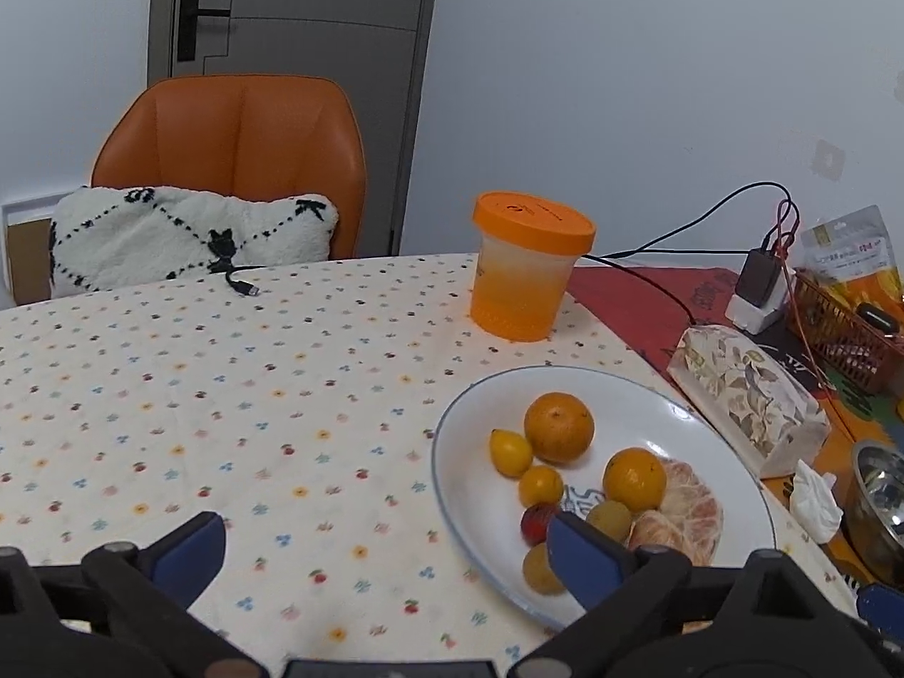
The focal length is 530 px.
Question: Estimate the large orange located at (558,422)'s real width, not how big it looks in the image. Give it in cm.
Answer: 3.9 cm

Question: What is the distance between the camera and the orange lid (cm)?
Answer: 37.6 cm

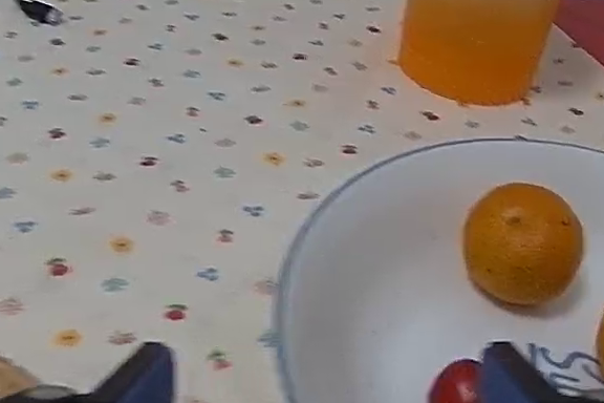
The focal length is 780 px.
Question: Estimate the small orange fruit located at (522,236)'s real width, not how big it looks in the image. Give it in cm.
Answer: 4.1 cm

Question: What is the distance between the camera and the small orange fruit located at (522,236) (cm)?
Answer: 25.0 cm

